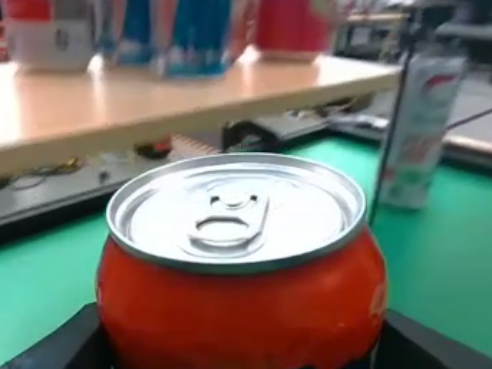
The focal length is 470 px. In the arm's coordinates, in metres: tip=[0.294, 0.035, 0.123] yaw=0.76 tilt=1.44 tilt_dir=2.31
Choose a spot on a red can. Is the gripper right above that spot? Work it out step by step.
Red can: at (241, 286)
Spot straight below the gripper: (242, 326)
Error right in the image ≈ -0.005 m
Error up in the image ≈ -0.024 m, after correcting for the viewing angle (in raw pixels, the point is above the landing spot)
Image right, in the arm's axes = (cos(yaw), sin(yaw)) = (cos(0.76), sin(0.76)) = (0.725, 0.689)
Image up, in the arm's axes = (-sin(yaw), cos(yaw)) = (-0.689, 0.725)
Move = error right × image right + error up × image up = -0.005 × (0.725, 0.689) + (-0.024) × (-0.689, 0.725) = (0.013, -0.021) m
Goal = tip + move = (0.294, 0.035) + (0.013, -0.021) = (0.307, 0.014) m
Distance to move = √(0.013² + (-0.021)²) = 0.025 m
Lined up (within 0.02 m)? 0.025 ≥ 0.02, so no
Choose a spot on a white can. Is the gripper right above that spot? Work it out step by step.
White can: at (46, 9)
Spot straight below the gripper: (242, 326)
Error right in the image ≈ -0.111 m
Error up in the image ≈ 0.239 m
Image right, in the arm's axes = (cos(yaw), sin(yaw)) = (cos(0.76), sin(0.76)) = (0.725, 0.689)
Image up, in the arm's axes = (-sin(yaw), cos(yaw)) = (-0.689, 0.725)
Move = error right × image right + error up × image up = -0.111 × (0.725, 0.689) + 0.239 × (-0.689, 0.725) = (-0.245, 0.097) m
Goal = tip + move = (0.294, 0.035) + (-0.245, 0.097) = (0.049, 0.132) m
Distance to move = √((-0.245)² + 0.097²) = 0.264 m
Lined up (within 0.02 m)? 0.264 ≥ 0.02, so no
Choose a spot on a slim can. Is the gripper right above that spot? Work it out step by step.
Slim can: at (296, 26)
Spot straight below the gripper: (242, 326)
Error right in the image ≈ 0.065 m
Error up in the image ≈ 0.327 m
Image right, in the arm's axes = (cos(yaw), sin(yaw)) = (cos(0.76), sin(0.76)) = (0.725, 0.689)
Image up, in the arm's axes = (-sin(yaw), cos(yaw)) = (-0.689, 0.725)
Move = error right × image right + error up × image up = 0.065 × (0.725, 0.689) + 0.327 × (-0.689, 0.725) = (-0.178, 0.282) m
Goal = tip + move = (0.294, 0.035) + (-0.178, 0.282) = (0.116, 0.317) m
Distance to move = √((-0.178)² + 0.282²) = 0.333 m
Lined up (within 0.02 m)? 0.333 ≥ 0.02, so no
